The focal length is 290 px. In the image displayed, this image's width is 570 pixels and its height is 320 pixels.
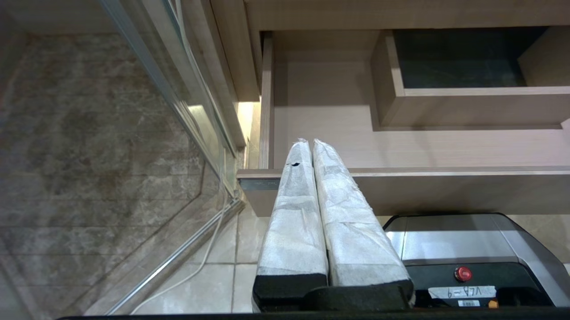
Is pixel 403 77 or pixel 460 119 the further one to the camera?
pixel 403 77

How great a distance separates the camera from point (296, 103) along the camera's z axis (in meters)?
0.700

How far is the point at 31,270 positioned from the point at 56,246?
0.262 feet

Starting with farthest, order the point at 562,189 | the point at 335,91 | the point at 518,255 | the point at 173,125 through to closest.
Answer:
the point at 173,125 → the point at 335,91 → the point at 518,255 → the point at 562,189

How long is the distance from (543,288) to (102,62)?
1435 mm

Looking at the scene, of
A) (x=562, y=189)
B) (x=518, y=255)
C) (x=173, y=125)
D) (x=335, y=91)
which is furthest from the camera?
(x=173, y=125)

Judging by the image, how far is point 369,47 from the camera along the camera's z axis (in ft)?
2.309

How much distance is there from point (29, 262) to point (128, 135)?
1.444 ft

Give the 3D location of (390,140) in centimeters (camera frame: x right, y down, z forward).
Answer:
(24.6, -6.9, 65.6)

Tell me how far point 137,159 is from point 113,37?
21.24 inches

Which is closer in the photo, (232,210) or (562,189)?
(562,189)

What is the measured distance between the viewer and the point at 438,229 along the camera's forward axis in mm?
589

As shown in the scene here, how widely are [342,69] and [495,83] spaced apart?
1.361ft

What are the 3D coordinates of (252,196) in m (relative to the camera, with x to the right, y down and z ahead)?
(-0.054, 0.045, 0.486)

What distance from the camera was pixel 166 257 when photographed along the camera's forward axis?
2.566ft

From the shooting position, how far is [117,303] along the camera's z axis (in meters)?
0.737

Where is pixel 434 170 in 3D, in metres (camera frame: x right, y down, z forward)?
(0.219, -0.001, 0.413)

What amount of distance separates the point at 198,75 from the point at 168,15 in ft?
0.452

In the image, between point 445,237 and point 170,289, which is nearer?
point 445,237

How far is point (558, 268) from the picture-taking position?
21.87 inches

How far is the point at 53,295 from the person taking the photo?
0.758m

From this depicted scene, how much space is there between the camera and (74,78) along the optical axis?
1.045m

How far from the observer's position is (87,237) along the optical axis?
81.1 cm
